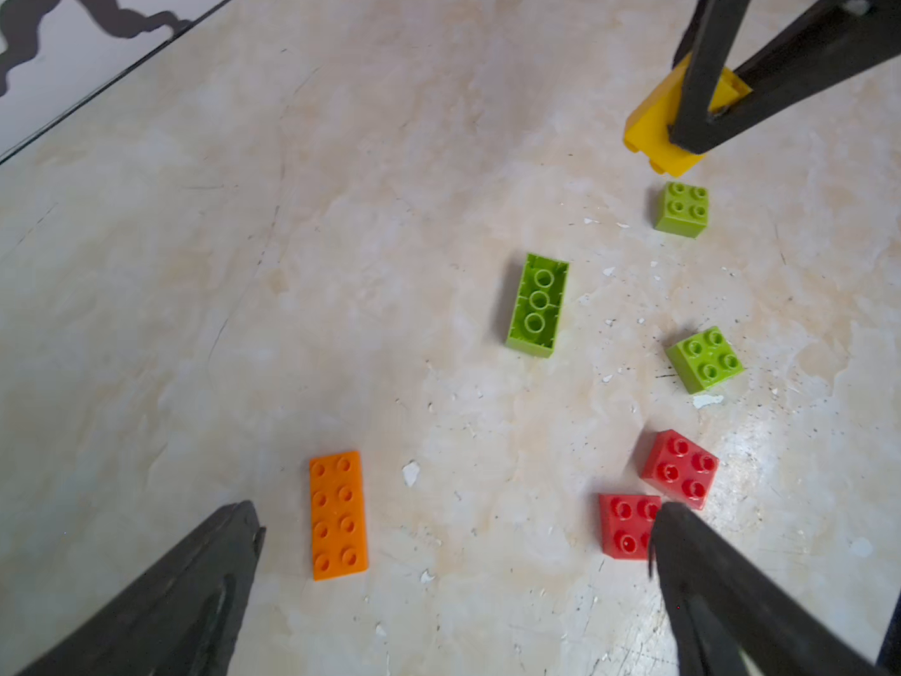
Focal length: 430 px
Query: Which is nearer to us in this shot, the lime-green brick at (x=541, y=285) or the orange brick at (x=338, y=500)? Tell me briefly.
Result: The orange brick, I think.
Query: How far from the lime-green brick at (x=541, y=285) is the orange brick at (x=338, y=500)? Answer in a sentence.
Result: I'd say 0.190m.
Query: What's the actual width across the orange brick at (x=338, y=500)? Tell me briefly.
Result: Roughly 0.033m.
